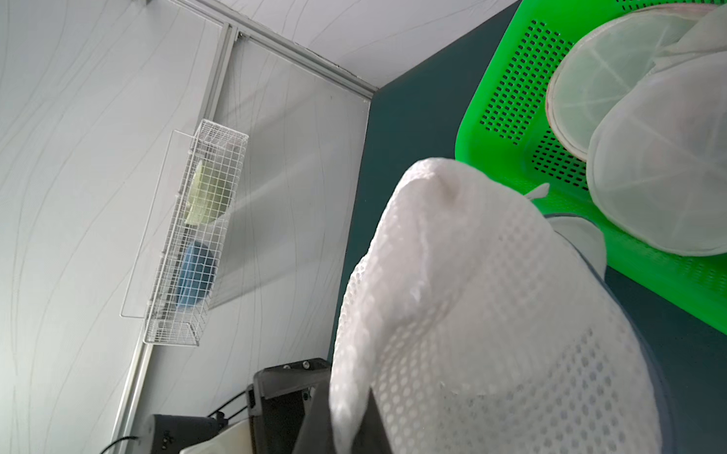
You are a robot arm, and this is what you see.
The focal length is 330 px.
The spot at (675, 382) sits 31.5 centimeters from the camera.
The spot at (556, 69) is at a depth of 43.6 centimeters.
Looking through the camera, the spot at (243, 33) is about 70.4 centimeters away.
